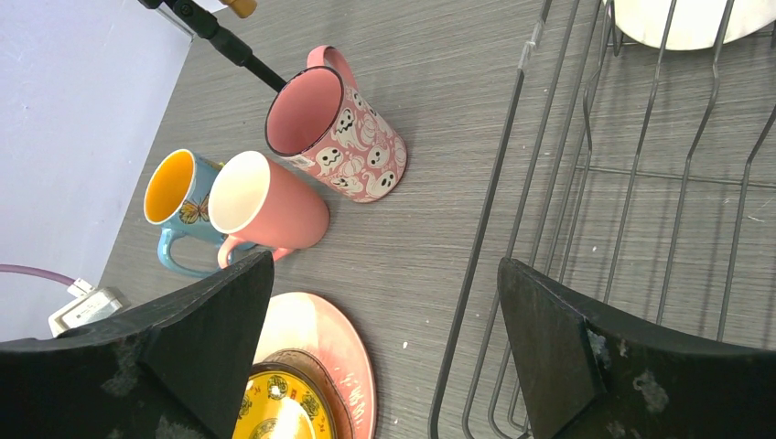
**Question:** Considering the large plate near [688, 29] and the pink mug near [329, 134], which is farther from the gripper's fingertip position?
**Answer:** large plate

**Question:** Out of the yellow plate near [284, 407] and the blue handle, which is farther from where the gripper's fingertips are?
**Answer:** blue handle

